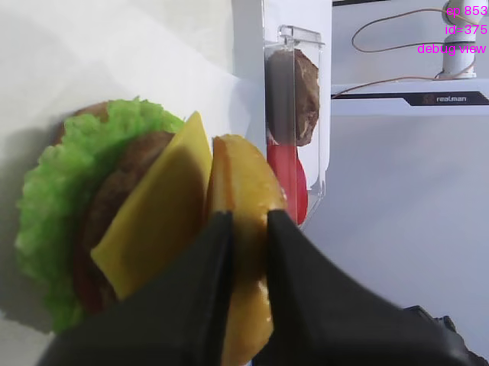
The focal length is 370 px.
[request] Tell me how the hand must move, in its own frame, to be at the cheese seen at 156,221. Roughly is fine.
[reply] 3 cm left, 0 cm up and 2 cm forward
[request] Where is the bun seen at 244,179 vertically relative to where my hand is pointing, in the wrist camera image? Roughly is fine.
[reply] 2 cm up
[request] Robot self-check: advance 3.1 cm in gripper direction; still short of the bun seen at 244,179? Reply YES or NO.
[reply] NO
